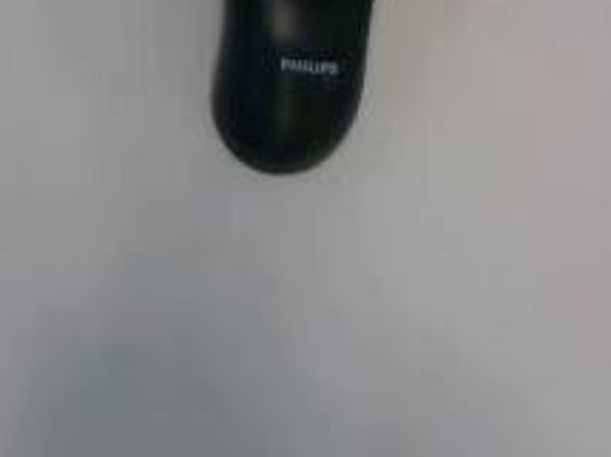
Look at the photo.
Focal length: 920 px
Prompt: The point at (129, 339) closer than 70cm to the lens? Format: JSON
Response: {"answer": true}

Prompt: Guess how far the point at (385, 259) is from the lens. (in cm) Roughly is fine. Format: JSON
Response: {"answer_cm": 37}

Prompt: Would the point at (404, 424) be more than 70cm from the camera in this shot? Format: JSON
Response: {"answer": false}

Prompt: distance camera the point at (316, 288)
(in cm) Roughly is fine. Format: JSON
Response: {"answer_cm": 36}

